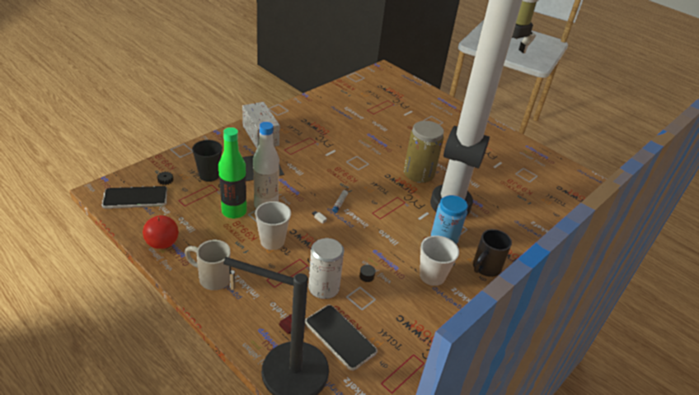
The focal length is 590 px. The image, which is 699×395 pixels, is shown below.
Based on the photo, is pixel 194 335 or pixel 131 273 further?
pixel 131 273

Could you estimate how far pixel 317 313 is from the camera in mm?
1197

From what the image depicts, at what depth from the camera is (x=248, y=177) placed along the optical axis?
1514mm

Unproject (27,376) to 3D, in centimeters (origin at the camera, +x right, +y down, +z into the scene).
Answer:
(-97.6, 54.3, 177.7)

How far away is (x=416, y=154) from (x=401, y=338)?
519 millimetres

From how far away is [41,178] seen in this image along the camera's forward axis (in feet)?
8.053

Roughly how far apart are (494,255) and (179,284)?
2.227ft

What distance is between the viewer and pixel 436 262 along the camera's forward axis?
123.1 centimetres

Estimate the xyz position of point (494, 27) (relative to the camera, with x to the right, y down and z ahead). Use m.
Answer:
(0.284, -0.332, 1.145)

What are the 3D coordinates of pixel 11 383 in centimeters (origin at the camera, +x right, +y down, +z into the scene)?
(-101.0, 55.9, 175.4)

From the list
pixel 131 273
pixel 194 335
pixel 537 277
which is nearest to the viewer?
pixel 537 277

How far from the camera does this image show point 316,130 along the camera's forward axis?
1.708 metres

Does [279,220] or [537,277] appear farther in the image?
[279,220]

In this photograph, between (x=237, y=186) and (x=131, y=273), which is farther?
(x=131, y=273)

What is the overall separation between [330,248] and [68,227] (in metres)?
1.503

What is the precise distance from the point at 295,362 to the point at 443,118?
102.0 cm

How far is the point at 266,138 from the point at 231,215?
21.5cm

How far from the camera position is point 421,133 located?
4.851ft

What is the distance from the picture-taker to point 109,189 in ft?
4.658

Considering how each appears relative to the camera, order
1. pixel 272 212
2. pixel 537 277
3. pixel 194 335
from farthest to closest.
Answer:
pixel 194 335, pixel 272 212, pixel 537 277

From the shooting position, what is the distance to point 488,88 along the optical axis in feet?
4.056

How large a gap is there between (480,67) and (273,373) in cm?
73.3

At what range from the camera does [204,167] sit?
145.0 centimetres
